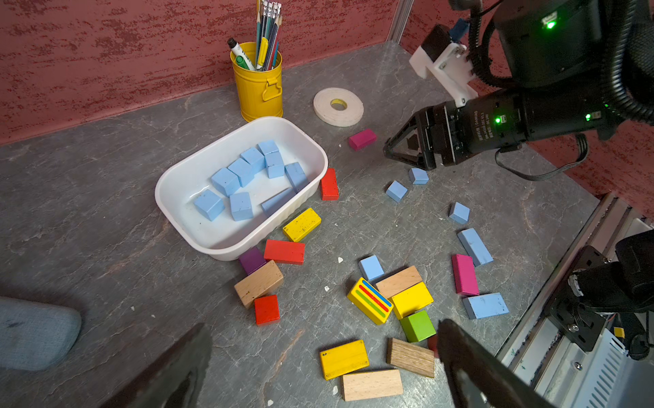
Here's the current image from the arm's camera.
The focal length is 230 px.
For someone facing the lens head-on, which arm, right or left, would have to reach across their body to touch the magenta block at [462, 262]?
Right
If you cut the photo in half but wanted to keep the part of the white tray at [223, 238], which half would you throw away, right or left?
Right
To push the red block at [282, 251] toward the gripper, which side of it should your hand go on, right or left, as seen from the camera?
Left
